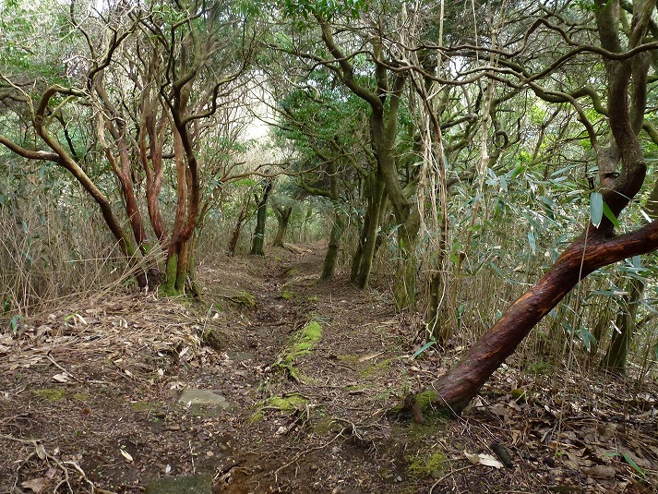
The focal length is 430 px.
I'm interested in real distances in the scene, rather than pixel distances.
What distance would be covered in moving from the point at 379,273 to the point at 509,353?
4.62 m

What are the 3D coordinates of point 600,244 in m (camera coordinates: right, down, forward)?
(1.15, -0.01, 1.87)

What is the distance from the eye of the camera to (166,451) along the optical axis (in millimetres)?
2417

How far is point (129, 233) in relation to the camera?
498 cm

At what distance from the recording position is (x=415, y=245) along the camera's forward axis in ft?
13.6

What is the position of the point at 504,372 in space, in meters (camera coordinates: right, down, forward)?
(1.14, 0.82, 2.86)

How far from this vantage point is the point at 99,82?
4.50 m

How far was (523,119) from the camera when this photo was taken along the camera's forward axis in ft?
20.9

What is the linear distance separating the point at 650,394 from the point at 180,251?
13.9 feet

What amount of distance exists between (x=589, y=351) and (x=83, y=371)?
10.7 feet

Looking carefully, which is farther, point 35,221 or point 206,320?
point 206,320

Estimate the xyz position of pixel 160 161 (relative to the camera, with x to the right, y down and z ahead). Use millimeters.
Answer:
(-1974, -1001, 5003)

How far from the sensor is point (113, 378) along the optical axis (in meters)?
3.00

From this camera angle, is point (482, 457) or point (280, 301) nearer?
point (482, 457)

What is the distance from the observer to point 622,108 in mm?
1844

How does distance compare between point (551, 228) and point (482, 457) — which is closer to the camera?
point (482, 457)

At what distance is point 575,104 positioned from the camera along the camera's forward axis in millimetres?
2040

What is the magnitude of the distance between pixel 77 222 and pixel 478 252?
12.0ft

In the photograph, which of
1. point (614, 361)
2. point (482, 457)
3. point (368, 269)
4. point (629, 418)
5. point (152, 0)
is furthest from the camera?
point (368, 269)

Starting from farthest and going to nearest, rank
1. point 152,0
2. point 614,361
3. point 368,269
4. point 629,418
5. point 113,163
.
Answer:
point 368,269
point 113,163
point 152,0
point 614,361
point 629,418

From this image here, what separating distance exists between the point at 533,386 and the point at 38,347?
3.34 m

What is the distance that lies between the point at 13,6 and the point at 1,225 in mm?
2784

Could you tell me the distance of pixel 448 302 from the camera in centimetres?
323
